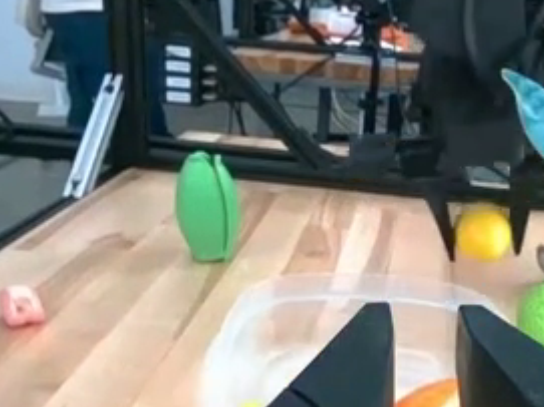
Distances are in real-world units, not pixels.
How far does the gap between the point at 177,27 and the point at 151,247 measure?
0.920 ft

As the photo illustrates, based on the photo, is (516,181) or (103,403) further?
(516,181)

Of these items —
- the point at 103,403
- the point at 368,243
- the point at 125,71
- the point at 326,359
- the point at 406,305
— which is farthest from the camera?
the point at 125,71

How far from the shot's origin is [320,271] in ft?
1.779

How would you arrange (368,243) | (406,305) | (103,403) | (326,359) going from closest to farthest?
(326,359), (103,403), (406,305), (368,243)

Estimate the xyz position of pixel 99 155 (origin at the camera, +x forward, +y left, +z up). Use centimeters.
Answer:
(72.6, 17.6, 5.0)

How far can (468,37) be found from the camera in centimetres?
38.3

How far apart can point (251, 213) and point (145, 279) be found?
0.527 ft

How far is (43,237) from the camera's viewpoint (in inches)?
23.78

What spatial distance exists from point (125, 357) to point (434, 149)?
245mm

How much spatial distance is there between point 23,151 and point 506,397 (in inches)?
32.38

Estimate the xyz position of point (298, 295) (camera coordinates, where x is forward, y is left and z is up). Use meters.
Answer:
(0.448, -0.019, -0.063)

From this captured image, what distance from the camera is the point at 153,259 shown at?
0.565 metres

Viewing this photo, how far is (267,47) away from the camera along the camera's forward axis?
6.130ft

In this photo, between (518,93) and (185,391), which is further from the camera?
(185,391)

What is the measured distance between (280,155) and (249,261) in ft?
0.808

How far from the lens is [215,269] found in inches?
21.42

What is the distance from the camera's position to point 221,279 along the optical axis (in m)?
0.528

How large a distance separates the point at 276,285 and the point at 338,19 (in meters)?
1.693

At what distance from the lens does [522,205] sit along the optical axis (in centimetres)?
48.2

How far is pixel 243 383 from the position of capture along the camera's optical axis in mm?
386

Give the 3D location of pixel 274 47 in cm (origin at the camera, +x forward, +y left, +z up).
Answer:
(186.6, -1.3, 43.7)

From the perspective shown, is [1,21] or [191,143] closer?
[191,143]
